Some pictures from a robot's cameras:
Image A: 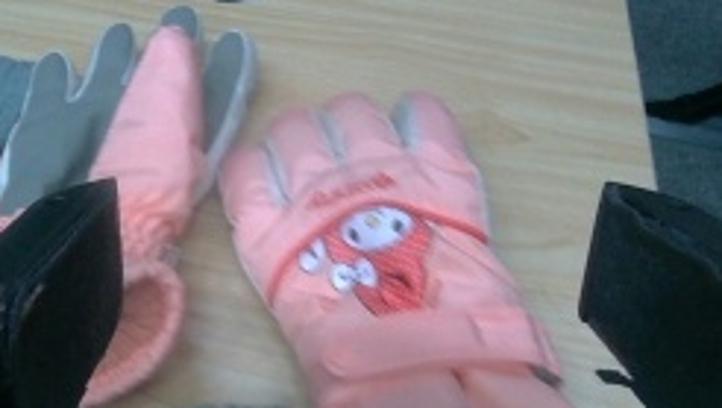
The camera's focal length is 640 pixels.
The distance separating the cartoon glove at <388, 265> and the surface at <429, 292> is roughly 0.018 meters.
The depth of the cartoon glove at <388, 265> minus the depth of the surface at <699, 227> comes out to 0.141 meters.
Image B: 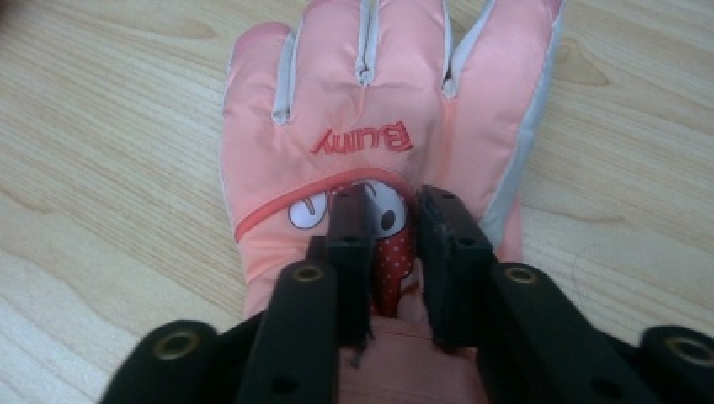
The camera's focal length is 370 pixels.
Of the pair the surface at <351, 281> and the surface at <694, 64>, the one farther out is the surface at <694, 64>.
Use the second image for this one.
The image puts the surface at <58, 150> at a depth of 0.137 meters.
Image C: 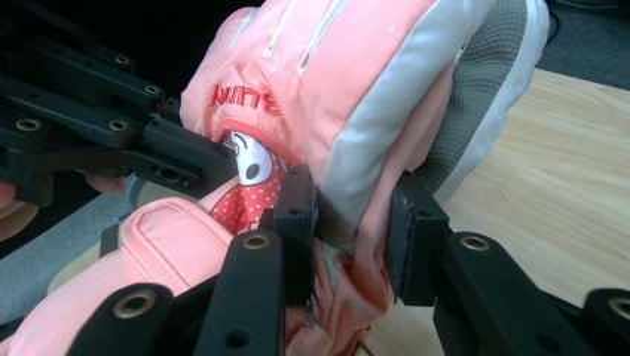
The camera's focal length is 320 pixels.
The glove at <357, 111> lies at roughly 0.077 meters from the camera.
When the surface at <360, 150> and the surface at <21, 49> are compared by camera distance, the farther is the surface at <21, 49>.
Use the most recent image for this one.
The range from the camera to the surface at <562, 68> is 1.217 meters.
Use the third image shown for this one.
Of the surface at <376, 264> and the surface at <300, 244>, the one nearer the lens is the surface at <300, 244>.
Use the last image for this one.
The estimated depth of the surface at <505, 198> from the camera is 0.298 meters.
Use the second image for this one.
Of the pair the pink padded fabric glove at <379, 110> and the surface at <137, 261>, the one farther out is the surface at <137, 261>.
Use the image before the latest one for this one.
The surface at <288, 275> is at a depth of 0.071 meters.
